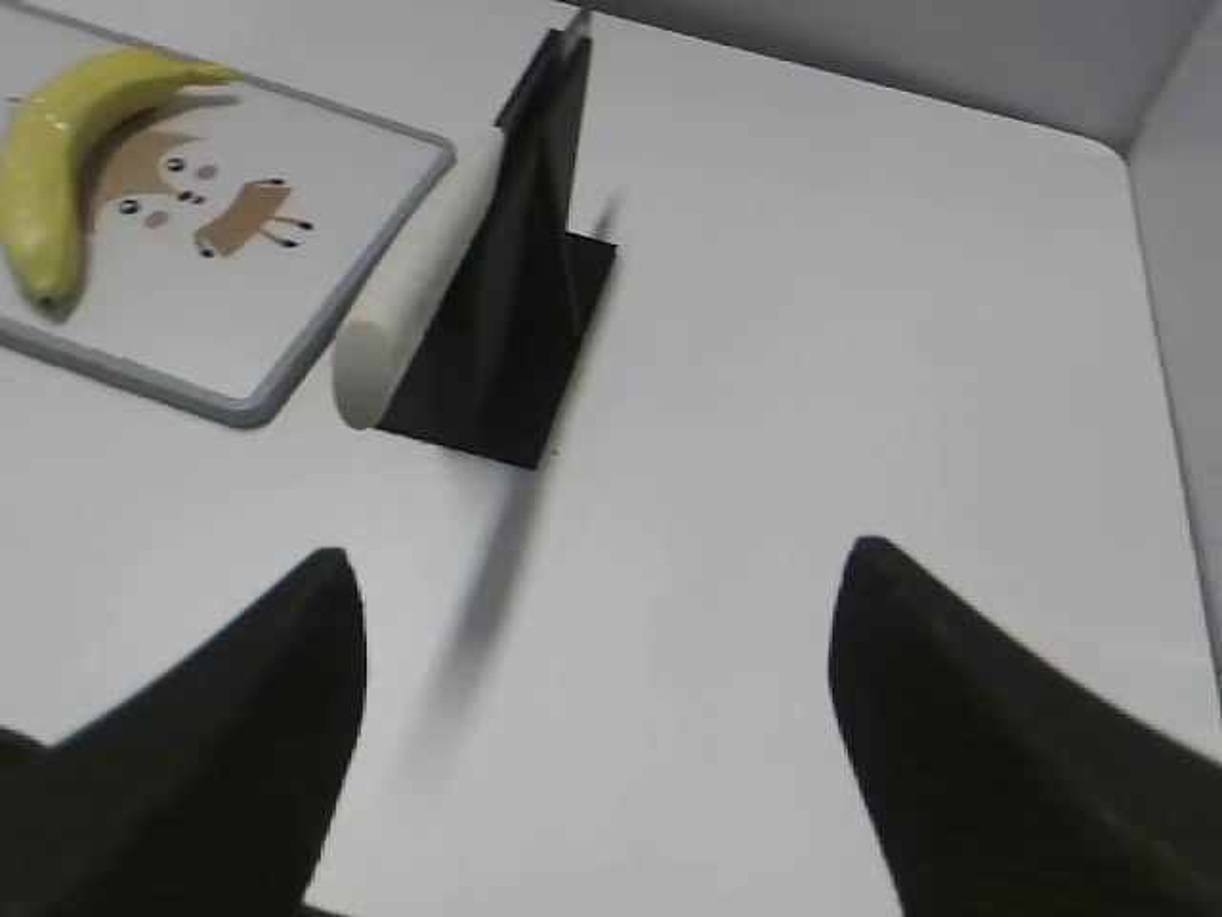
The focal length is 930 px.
Looking at the black stand near x=482, y=390 and the handle near x=392, y=314, the one further back is the black stand.
Measured from the camera, the banana near x=90, y=96 is 0.48 m away.
The width of the handle near x=392, y=314 is 0.02 m.
